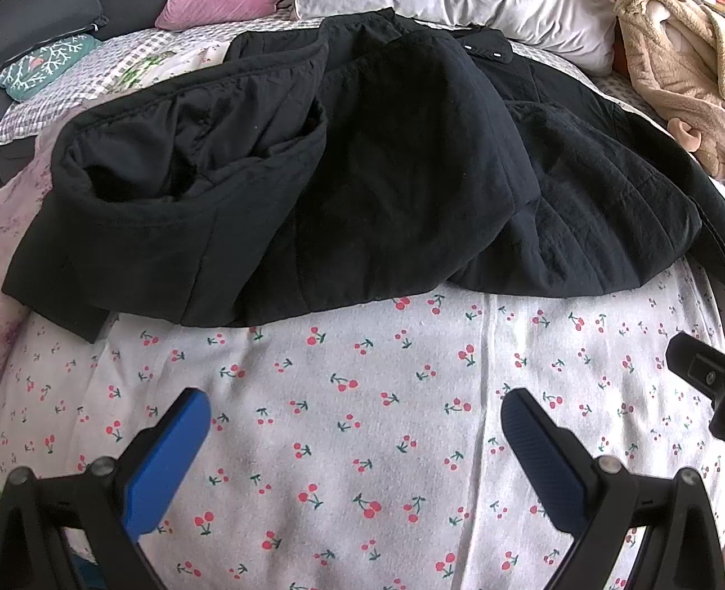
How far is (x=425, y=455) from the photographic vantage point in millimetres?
190

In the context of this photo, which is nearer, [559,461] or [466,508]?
[559,461]

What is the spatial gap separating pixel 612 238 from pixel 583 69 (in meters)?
0.699

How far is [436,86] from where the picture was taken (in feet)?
0.573

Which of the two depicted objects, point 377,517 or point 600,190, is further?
point 600,190

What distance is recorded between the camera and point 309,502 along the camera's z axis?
17.4 centimetres

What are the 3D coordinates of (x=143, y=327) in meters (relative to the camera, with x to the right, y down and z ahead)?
(-0.168, 0.024, 0.226)

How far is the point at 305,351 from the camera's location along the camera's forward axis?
0.225 meters

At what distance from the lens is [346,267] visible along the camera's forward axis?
8.13 inches

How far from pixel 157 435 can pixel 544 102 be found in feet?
1.638

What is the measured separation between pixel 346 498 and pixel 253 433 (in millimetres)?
70

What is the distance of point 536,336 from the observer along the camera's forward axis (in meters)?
0.233

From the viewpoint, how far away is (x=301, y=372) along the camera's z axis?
8.54 inches

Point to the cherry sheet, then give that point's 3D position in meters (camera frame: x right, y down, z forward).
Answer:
(368, 446), at (0.004, 0.090, 0.193)

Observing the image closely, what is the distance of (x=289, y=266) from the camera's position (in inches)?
8.14

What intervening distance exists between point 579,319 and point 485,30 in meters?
0.463

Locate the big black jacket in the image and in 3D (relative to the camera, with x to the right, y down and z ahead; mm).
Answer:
[368, 176], at (4, -70, 196)

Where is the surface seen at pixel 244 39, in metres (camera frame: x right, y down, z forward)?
(-0.148, -0.326, 0.331)

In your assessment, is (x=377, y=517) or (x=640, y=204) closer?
(x=377, y=517)
